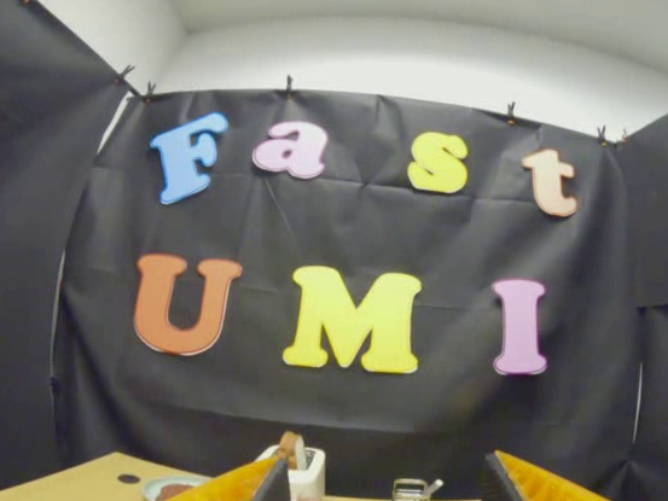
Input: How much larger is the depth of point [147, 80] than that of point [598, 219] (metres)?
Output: About 0.533 m.
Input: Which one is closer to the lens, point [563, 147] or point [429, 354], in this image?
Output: Point [429, 354].
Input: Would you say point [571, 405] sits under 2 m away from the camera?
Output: Yes.
